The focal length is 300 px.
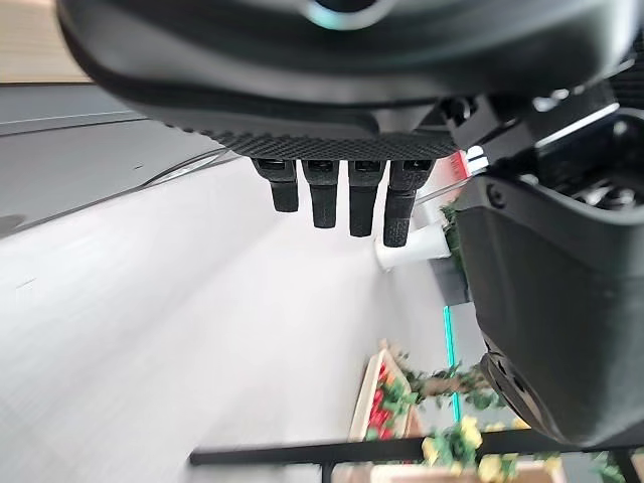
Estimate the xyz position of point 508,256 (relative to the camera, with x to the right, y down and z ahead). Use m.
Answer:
(0.036, 0.001, 0.064)

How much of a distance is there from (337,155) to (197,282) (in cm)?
76.5

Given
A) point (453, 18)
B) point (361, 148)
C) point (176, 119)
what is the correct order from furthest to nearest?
point (361, 148) → point (176, 119) → point (453, 18)

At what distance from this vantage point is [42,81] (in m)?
0.148

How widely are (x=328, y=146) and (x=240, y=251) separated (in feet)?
2.863

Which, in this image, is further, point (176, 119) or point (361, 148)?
point (361, 148)

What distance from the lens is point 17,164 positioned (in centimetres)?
20.6

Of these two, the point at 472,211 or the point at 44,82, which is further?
the point at 44,82

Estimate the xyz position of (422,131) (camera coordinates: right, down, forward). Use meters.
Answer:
(0.019, -0.028, 0.070)

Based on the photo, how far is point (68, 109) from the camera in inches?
6.97

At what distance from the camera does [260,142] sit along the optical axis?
0.257 feet

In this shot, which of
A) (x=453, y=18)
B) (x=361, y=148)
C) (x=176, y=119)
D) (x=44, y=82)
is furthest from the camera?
(x=44, y=82)

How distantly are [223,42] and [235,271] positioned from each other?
2.851 feet

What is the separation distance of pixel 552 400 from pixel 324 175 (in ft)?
0.353

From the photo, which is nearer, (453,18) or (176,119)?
(453,18)

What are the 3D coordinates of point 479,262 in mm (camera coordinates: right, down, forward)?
(34, 2, 74)

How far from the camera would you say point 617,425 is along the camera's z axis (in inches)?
2.52

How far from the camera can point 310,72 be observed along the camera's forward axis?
0.048 metres

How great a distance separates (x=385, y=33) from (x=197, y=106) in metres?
0.035

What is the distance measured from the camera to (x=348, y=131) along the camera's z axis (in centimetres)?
6.2

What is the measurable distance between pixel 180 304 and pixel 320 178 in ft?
2.259

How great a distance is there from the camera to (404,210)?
0.157 m

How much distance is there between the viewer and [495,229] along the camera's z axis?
0.065 meters
